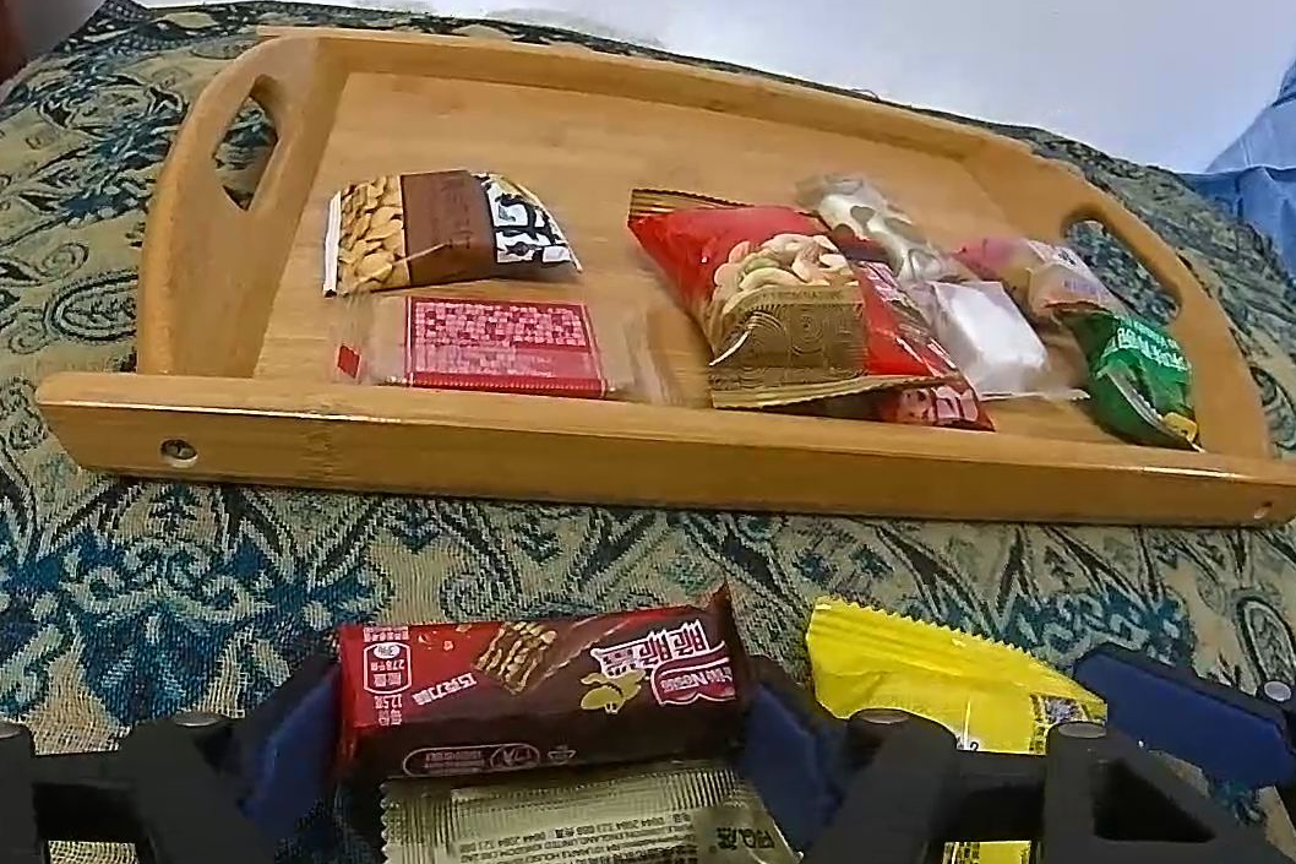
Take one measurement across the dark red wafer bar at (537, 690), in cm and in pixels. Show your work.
True size ~ 2.3 cm
Endpoints: (531, 620), (545, 768)
Apparent size = sqrt((545 - 531)**2 + (768 - 620)**2) = 149 px
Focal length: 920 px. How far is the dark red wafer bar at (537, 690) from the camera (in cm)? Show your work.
Distance = focal length * true size / apparent size = 920 * 2.3 / 149 = 14.2 cm
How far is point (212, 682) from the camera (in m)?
0.165
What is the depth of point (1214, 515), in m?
0.232
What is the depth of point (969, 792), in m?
0.087
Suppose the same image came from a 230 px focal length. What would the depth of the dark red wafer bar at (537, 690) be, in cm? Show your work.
Distance = focal length * true size / apparent size = 230 * 2.3 / 149 = 3.6 cm
